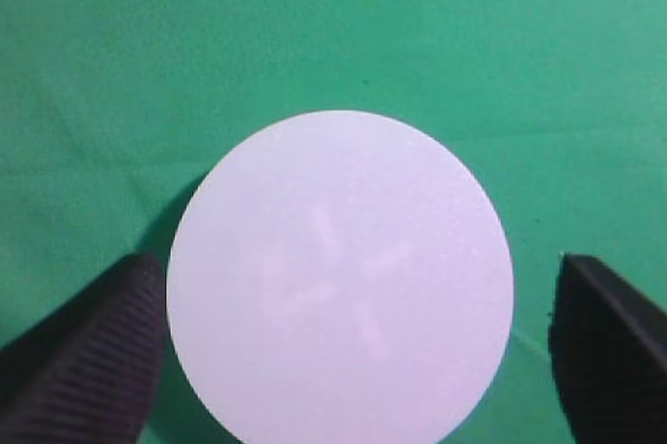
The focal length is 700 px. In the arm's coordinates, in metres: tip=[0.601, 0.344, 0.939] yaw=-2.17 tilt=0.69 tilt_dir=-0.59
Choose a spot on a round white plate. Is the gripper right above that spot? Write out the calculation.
Round white plate: at (342, 268)
Spot straight below the gripper: (358, 332)
Gap right in the picture ≈ -0.005 m
Gap up in the picture ≈ 0.021 m
Picture right, in the arm's axes = (cos(yaw), sin(yaw)) = (cos(-2.17), sin(-2.17)) = (-0.564, -0.826)
Picture up, in the arm's axes = (-sin(yaw), cos(yaw)) = (0.826, -0.564)
Move = gap right × picture right + gap up × picture up = -0.005 × (-0.564, -0.826) + 0.021 × (0.826, -0.564) = (0.020, -0.008) m
Target = tip + move = (0.601, 0.344) + (0.020, -0.008) = (0.621, 0.336) m
Length of the move = √(0.020² + (-0.008)²) = 0.022 m
Lined up (within 0.02 m)? 0.022 ≥ 0.02, so no
